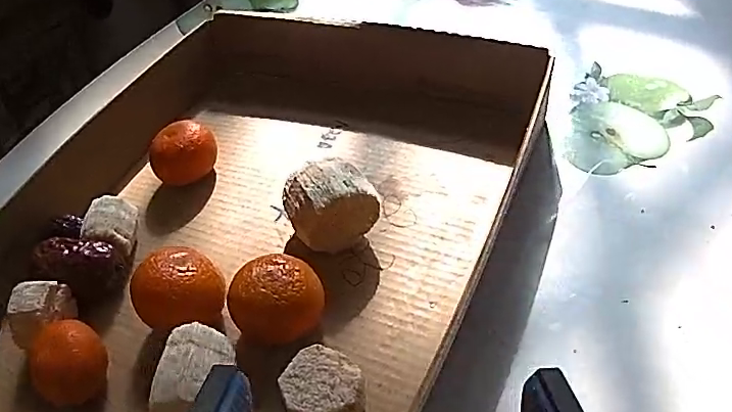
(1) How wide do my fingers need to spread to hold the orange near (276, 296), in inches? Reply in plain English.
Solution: The real width of the orange near (276, 296) is roughly 1.3 in.
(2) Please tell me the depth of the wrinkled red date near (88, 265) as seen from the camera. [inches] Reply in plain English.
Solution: The wrinkled red date near (88, 265) lies at roughly 9.2 in from the camera.
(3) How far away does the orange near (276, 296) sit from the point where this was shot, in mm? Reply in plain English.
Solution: The depth of the orange near (276, 296) is 206 mm.
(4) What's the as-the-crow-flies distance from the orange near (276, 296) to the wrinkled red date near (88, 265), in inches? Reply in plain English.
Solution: distance from the orange near (276, 296) to the wrinkled red date near (88, 265) is roughly 3.5 in
